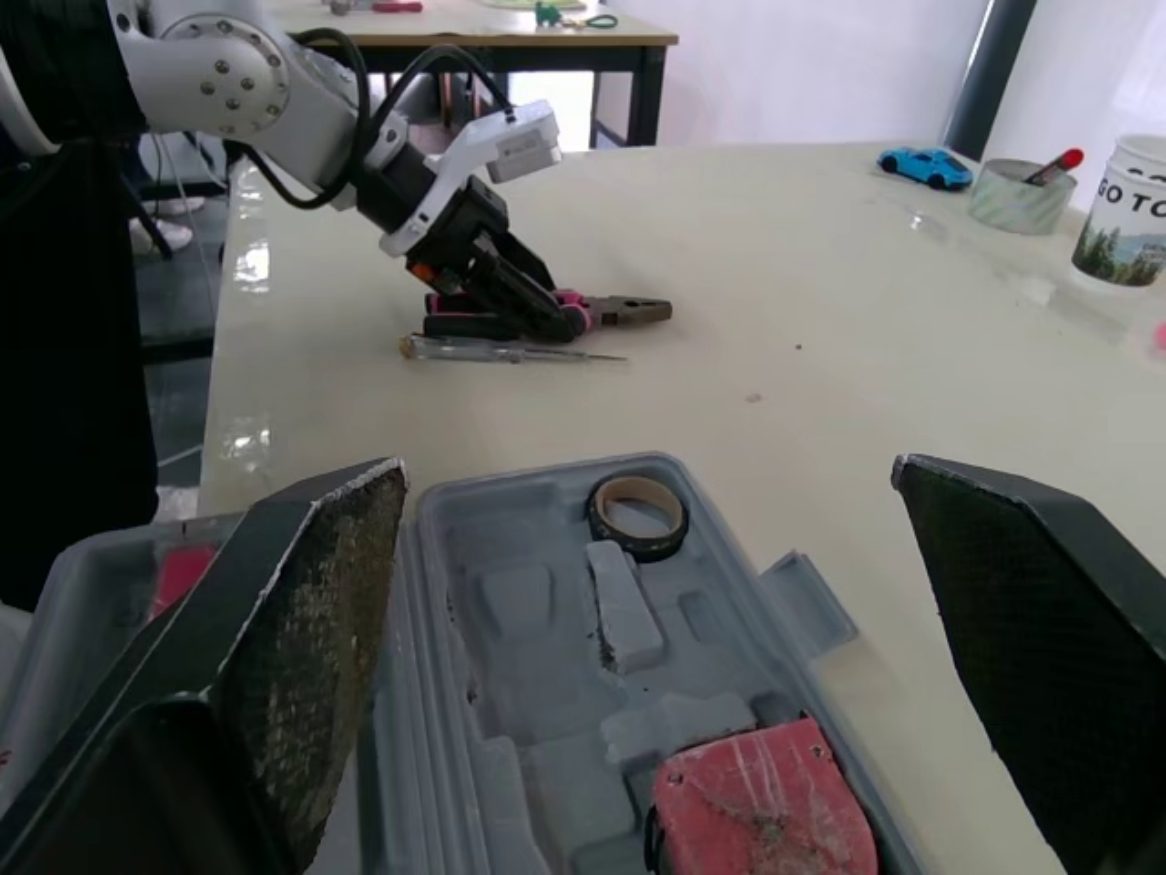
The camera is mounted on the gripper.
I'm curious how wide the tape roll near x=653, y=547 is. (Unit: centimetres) around 4.2 centimetres
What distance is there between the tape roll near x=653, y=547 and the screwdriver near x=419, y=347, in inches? around 7.9 inches
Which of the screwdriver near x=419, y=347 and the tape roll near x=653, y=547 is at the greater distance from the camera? the screwdriver
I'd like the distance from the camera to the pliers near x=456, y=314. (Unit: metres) around 0.418 metres
